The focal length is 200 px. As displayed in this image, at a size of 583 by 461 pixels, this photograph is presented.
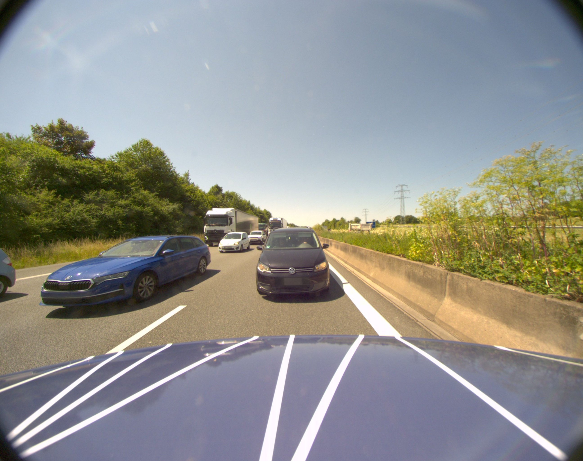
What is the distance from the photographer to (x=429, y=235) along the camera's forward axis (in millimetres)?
4058

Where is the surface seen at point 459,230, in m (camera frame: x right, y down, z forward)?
(2.87, -0.04, 3.54)

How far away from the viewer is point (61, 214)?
1536 cm

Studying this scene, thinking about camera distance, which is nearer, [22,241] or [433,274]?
[433,274]

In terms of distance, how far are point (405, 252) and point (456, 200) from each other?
2167 millimetres

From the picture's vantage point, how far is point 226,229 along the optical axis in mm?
20163

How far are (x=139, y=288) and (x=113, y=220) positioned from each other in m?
19.5

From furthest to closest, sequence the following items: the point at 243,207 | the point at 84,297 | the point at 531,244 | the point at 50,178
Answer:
the point at 243,207 → the point at 50,178 → the point at 84,297 → the point at 531,244

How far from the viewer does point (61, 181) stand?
17.2m

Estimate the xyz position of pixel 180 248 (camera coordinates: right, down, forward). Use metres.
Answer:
(-3.47, 0.49, 6.31)

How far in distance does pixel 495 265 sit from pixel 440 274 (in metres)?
0.72

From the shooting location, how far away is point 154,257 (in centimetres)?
515

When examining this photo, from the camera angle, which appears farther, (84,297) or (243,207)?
(243,207)

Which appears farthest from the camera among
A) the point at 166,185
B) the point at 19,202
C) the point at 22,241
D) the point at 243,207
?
the point at 243,207

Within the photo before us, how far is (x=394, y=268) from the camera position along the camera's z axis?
504cm

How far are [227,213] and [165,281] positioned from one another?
15854 mm

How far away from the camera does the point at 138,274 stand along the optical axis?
4.49m

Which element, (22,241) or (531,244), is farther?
(22,241)

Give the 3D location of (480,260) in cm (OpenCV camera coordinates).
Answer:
(324, 48, 353)

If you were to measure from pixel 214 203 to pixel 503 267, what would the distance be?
55.2 m

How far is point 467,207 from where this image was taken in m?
2.92

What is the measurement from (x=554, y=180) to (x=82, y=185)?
95.9ft

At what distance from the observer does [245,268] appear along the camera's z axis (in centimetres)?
914
